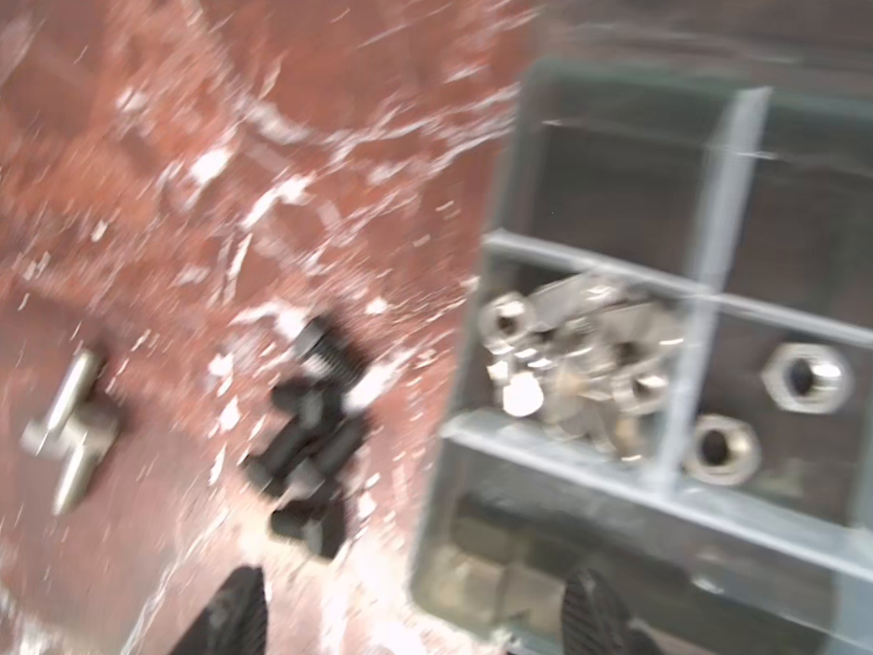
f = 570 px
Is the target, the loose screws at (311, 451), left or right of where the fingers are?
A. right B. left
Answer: B
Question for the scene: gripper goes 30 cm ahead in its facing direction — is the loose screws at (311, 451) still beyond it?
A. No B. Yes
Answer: A
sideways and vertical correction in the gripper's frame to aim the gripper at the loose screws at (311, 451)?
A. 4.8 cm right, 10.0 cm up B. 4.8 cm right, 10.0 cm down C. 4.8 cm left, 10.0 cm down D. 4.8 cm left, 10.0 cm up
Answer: C
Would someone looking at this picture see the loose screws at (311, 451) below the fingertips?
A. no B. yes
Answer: A
